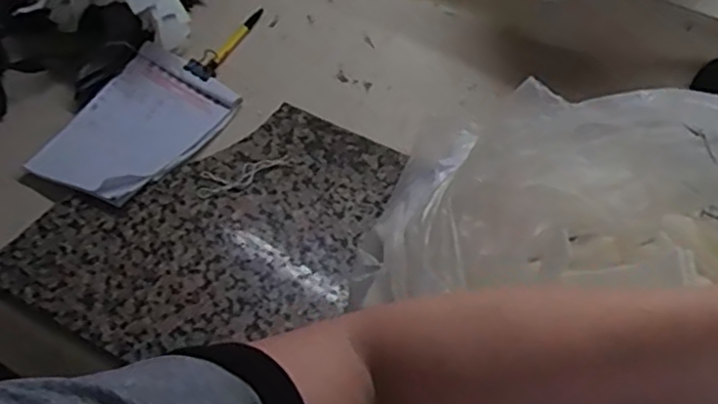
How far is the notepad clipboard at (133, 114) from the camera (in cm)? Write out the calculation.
Endpoints: (186, 60), (61, 184)
True size ≈ 18.9 cm
Size in pixels = √((186 − 61)² + (184 − 60)²) = 176 px
Focal length ≈ 700 px
Distance from the camera = focal length × true size ÷ size in pixels = 700 × 18.9 ÷ 176 = 75.2 cm
